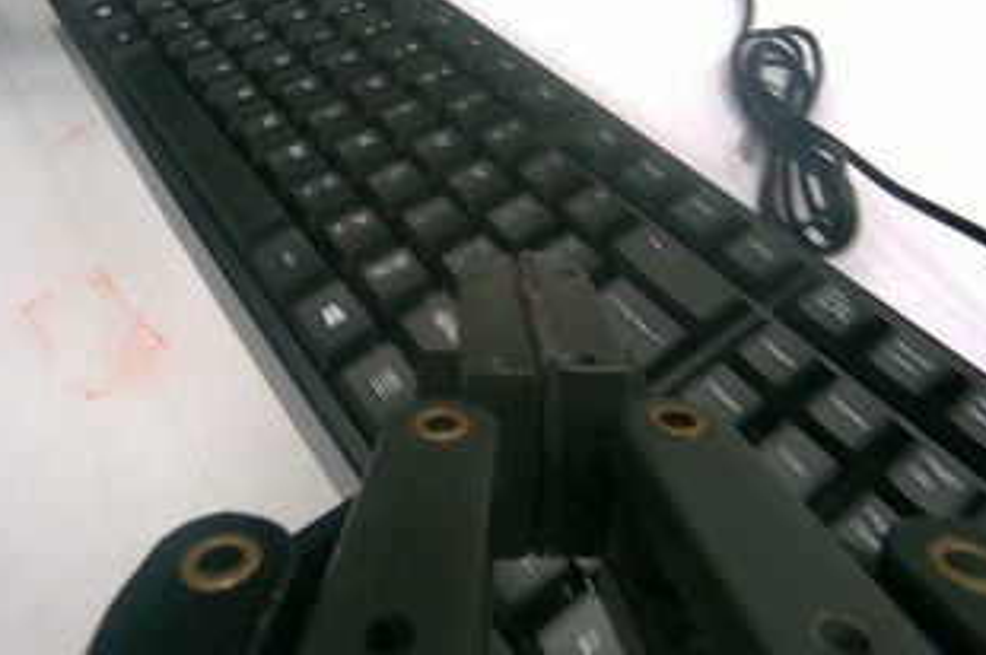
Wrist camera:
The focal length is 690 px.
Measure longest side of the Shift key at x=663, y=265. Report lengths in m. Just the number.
0.032
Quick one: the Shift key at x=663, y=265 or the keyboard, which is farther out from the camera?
keyboard
